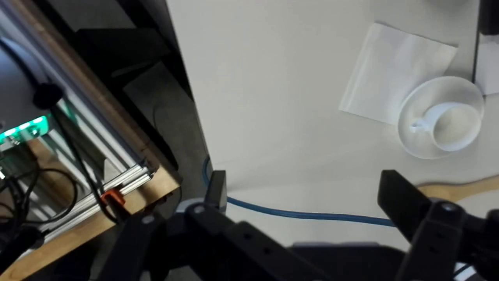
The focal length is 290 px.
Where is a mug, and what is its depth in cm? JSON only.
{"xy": [453, 127], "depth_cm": 41.2}
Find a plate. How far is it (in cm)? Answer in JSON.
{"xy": [440, 90], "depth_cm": 39.4}
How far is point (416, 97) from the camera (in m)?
0.403
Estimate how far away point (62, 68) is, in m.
0.451
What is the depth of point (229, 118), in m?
0.429
